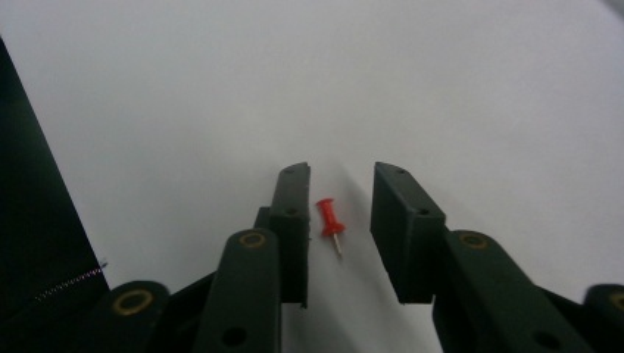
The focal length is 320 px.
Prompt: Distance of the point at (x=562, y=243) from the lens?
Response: The point at (x=562, y=243) is at a depth of 11.6 centimeters.

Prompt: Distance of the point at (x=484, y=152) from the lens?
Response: The point at (x=484, y=152) is at a depth of 12.5 centimeters.

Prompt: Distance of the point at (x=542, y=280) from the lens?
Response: The point at (x=542, y=280) is at a depth of 11.4 centimeters.

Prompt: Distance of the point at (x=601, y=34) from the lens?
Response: The point at (x=601, y=34) is at a depth of 13.4 centimeters.

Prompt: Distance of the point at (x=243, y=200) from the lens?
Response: The point at (x=243, y=200) is at a depth of 12.5 centimeters.

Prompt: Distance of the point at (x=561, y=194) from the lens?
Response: The point at (x=561, y=194) is at a depth of 12.0 centimeters.

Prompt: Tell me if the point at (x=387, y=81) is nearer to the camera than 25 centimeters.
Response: yes

